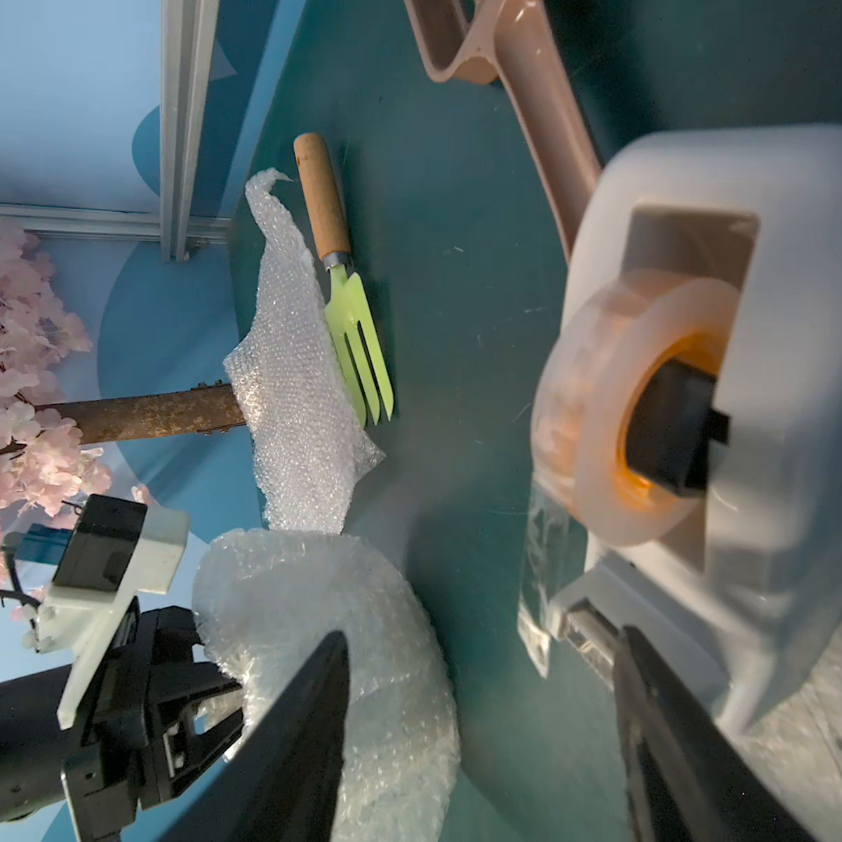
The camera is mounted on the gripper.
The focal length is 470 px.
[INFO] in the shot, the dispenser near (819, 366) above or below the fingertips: above
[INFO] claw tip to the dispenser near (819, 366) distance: 7.9 cm
